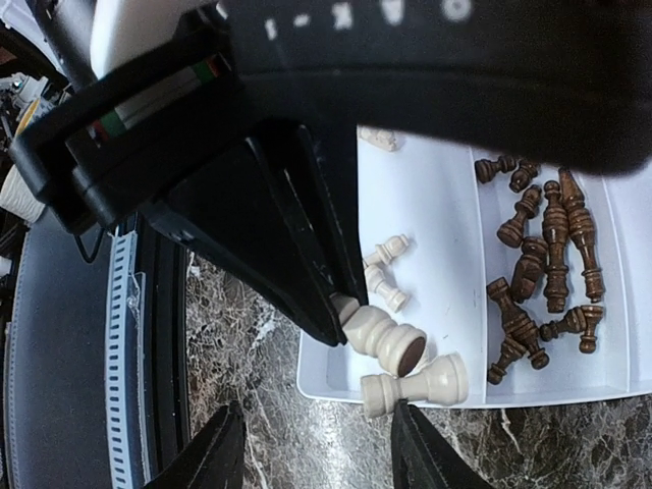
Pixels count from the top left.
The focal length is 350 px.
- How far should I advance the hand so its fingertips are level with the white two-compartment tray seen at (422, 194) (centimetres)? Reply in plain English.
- For the fingertips to be even with the white two-compartment tray seen at (422, 194), the arm must advance 16.1 centimetres.
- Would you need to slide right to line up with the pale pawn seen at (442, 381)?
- yes
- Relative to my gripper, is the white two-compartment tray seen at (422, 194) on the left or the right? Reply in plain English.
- The white two-compartment tray seen at (422, 194) is positioned to the gripper's right.
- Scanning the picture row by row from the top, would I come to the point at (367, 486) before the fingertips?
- No.
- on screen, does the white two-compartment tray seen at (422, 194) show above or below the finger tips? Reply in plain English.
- The white two-compartment tray seen at (422, 194) appears above the finger tips in the photo.
